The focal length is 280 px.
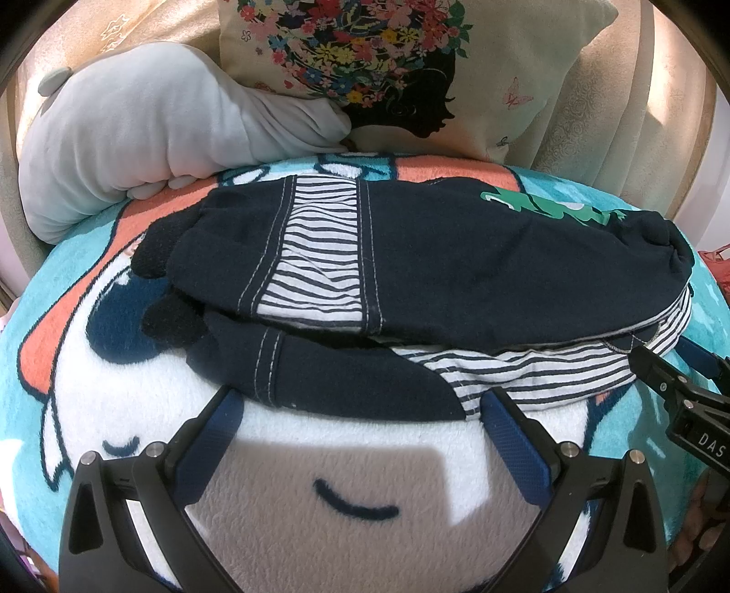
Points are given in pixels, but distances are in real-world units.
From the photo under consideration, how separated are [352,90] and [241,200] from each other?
0.14m

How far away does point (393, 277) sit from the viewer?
0.12m

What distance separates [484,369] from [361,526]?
7.5 cm

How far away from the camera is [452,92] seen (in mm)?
172

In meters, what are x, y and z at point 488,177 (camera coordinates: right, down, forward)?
(0.120, -0.122, 0.227)

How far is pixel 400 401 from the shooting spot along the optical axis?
0.316ft

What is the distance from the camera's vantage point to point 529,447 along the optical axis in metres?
0.07

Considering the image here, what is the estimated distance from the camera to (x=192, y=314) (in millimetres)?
110

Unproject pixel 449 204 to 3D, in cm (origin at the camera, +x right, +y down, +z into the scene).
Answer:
(4.8, -5.6, 14.3)

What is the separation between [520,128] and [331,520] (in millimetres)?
348

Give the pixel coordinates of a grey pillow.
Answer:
(137, 132)

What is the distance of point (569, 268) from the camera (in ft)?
0.41

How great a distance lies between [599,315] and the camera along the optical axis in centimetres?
10.9

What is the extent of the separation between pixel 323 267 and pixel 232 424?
2.91 inches

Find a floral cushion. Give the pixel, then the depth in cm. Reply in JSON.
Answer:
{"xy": [410, 69], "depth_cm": 15.4}

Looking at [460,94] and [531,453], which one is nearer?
[531,453]

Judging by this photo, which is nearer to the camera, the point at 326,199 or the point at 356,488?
the point at 356,488

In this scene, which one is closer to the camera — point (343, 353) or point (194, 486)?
point (194, 486)

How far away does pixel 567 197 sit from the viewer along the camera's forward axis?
0.751ft
